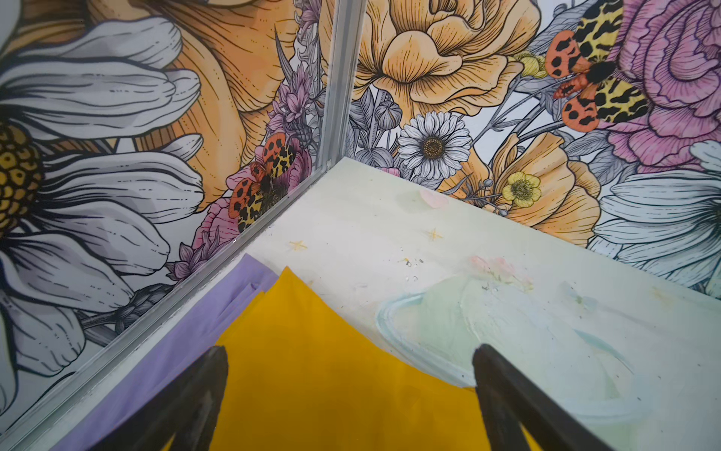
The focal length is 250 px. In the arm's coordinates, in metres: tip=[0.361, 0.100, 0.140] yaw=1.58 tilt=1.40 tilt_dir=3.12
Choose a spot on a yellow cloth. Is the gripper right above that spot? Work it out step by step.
Yellow cloth: pixel (319, 390)
Spot straight below the gripper: (326, 430)
Offset right in the image ≈ -0.006 m
Offset up in the image ≈ 0.017 m
Image right, in the arm's axes = (cos(yaw), sin(yaw)) = (cos(1.58), sin(1.58)) = (-0.009, 1.000)
Image up, in the arm's axes = (-sin(yaw), cos(yaw)) = (-1.000, -0.009)
Move = offset right × image right + offset up × image up = -0.006 × (-0.009, 1.000) + 0.017 × (-1.000, -0.009) = (-0.017, -0.006) m
Goal = tip + move = (0.361, 0.100) + (-0.017, -0.006) = (0.344, 0.094) m
Length of the move = √((-0.017)² + (-0.006)²) = 0.018 m
Lined up (within 0.02 m)? 0.018 < 0.02, so yes
